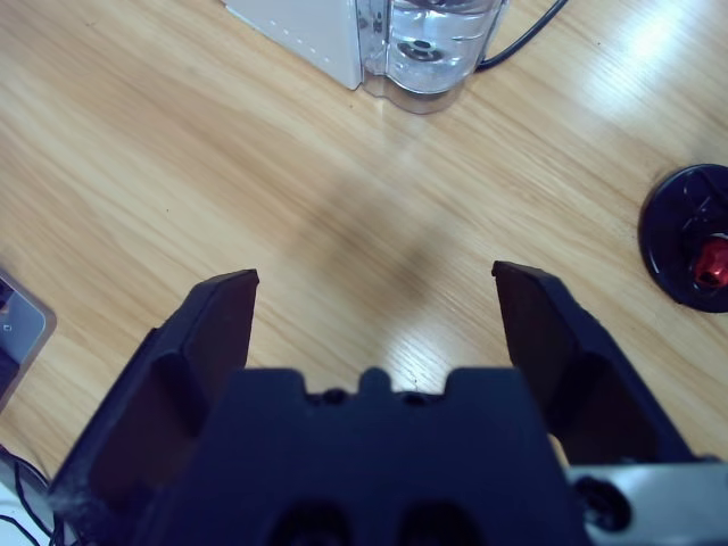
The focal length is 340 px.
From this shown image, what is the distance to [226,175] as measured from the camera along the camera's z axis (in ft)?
0.838

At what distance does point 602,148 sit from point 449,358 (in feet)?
0.644

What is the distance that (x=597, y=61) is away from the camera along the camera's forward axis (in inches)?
10.11

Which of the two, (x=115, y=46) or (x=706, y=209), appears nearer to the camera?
(x=706, y=209)

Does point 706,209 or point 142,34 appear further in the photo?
point 142,34

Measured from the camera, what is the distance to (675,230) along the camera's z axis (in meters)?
0.241

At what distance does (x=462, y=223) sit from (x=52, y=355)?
0.325m

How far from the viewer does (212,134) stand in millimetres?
257

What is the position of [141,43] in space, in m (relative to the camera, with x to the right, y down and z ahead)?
(-0.184, -0.194, 0.261)

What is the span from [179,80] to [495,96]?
0.244 m

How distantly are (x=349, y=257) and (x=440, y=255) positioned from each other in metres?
0.068

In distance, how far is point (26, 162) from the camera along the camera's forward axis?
0.257m

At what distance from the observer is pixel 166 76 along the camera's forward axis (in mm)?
260

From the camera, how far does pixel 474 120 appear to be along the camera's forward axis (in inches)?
10.07

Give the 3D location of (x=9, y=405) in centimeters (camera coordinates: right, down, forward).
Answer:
(-28.1, 9.0, 24.9)

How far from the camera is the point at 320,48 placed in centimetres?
22.9

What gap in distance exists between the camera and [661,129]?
9.99 inches

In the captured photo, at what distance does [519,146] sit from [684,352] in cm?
19.6

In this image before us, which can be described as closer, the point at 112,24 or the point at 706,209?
the point at 706,209

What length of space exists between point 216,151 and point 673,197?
1.117 ft

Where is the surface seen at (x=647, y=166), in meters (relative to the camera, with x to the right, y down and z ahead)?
(0.208, -0.093, 0.253)
